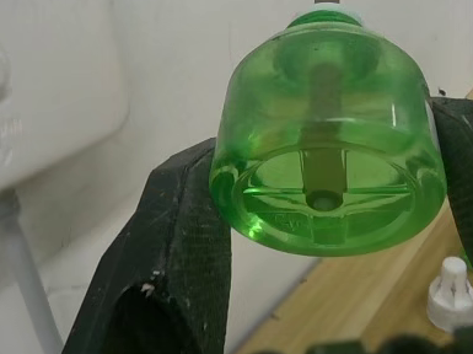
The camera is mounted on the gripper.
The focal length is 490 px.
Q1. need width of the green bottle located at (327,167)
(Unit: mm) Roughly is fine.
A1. 48

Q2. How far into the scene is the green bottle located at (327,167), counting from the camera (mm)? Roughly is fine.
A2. 83

